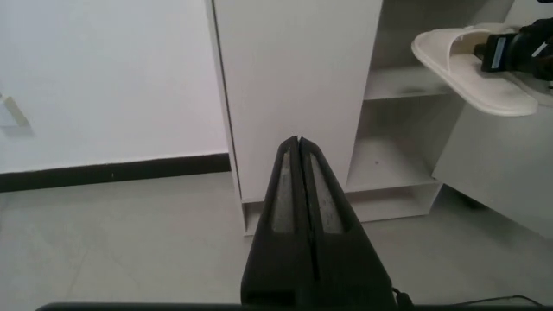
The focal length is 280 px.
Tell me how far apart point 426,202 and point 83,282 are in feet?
2.58

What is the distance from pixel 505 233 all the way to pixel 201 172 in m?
0.77

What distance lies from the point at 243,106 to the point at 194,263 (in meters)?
0.38

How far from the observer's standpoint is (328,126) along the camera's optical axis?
1.567ft

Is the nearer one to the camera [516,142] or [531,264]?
[516,142]

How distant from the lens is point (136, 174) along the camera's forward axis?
0.75 meters

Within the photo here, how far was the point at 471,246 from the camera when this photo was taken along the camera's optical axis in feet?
2.08

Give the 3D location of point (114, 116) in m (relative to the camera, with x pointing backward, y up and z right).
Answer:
(-0.663, 0.098, -0.376)

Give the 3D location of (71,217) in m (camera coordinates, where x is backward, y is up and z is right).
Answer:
(-0.694, -0.147, -0.503)

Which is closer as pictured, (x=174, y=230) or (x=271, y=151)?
(x=271, y=151)

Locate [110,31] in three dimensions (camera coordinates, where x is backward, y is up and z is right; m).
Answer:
(-0.561, 0.253, -0.328)

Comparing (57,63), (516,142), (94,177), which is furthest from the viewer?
(94,177)

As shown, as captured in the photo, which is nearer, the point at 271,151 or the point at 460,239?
the point at 271,151

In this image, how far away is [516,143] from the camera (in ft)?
1.52

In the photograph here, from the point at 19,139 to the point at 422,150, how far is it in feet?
3.11

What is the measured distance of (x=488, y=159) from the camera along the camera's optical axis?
1.645 ft

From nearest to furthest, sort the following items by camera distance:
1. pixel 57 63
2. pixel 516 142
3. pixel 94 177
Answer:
pixel 516 142, pixel 57 63, pixel 94 177

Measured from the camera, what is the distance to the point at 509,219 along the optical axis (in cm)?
68.4

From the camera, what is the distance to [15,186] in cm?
73.1

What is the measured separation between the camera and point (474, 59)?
0.33 m

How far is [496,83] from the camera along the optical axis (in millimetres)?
299

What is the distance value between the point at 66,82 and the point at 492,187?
0.89 m

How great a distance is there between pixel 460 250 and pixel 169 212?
68.7 cm
